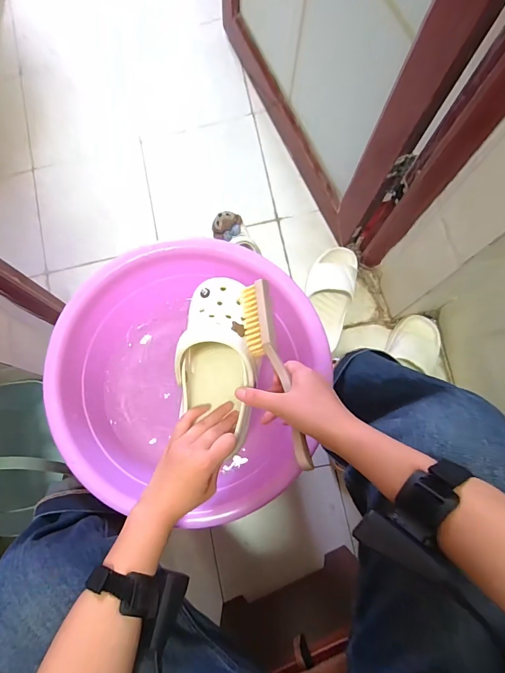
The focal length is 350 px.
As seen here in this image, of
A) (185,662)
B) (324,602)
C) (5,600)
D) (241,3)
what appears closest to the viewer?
(5,600)

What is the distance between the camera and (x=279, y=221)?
939 mm

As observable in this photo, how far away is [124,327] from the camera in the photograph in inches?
24.49

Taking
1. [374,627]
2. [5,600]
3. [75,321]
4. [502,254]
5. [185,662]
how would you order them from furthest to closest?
[502,254] > [75,321] > [374,627] > [185,662] > [5,600]

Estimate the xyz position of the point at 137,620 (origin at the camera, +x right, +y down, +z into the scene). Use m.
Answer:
(-0.108, 0.266, 0.282)

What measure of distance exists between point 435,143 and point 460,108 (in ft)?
0.181

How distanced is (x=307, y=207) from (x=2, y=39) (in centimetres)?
101.9

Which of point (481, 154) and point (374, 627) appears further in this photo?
point (481, 154)

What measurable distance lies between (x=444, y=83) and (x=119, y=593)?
27.07 inches

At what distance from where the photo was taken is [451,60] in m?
0.498

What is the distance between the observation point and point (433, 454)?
0.344 m

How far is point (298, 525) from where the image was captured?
752 millimetres

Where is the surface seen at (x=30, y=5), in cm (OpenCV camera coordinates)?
(-78.0, -112.0, 131.3)

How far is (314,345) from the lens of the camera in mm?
524

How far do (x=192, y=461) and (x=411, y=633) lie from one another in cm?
27.2

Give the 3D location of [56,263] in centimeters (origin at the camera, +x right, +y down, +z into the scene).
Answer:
(-51.7, -18.1, 89.9)

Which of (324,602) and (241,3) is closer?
(324,602)

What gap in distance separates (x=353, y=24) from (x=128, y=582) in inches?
32.35

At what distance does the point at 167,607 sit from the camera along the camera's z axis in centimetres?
31.9

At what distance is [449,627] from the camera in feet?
1.004

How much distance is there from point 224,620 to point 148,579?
481mm

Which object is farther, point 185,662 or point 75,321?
point 75,321

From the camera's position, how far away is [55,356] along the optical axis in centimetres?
49.0
